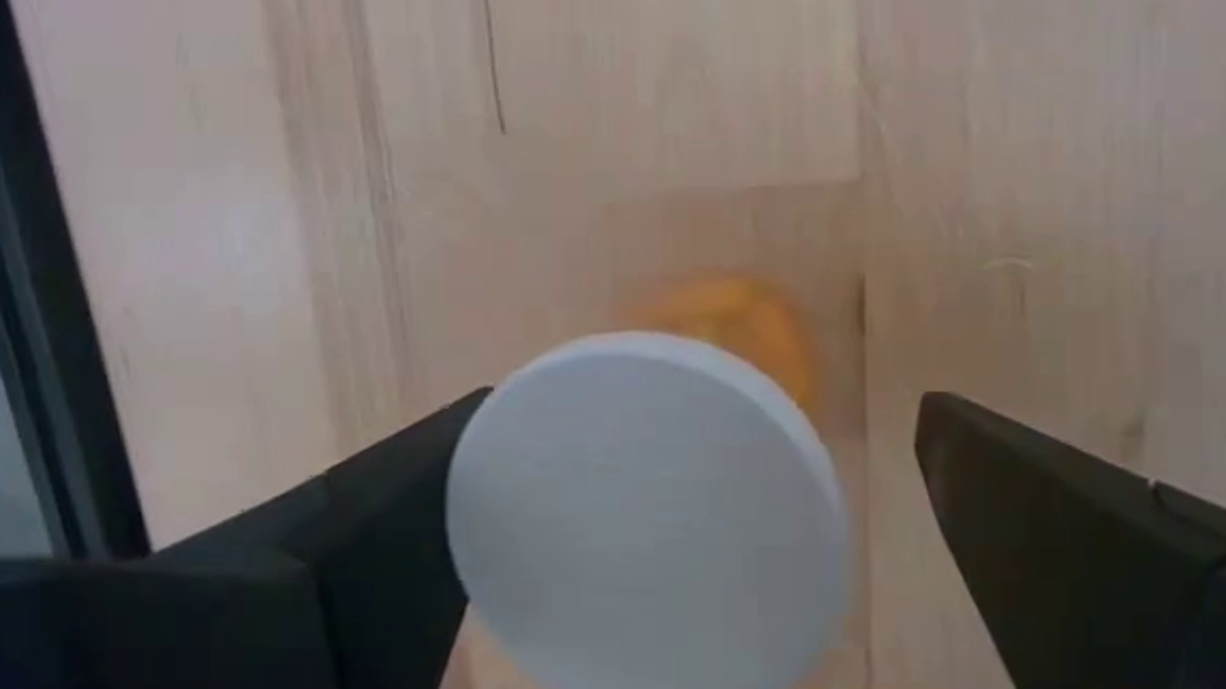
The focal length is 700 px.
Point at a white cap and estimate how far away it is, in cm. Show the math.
Pixel: (647, 525)
Edges: (448, 515), (846, 515)
Apparent size = 846 - 448 = 398 px
Actual size ~ 4.3 cm
Depth = focal length * actual size / apparent size = 700 * 4.3 / 398 = 7.6 cm
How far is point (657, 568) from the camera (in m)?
0.073
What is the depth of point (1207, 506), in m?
0.067
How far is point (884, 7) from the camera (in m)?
0.113
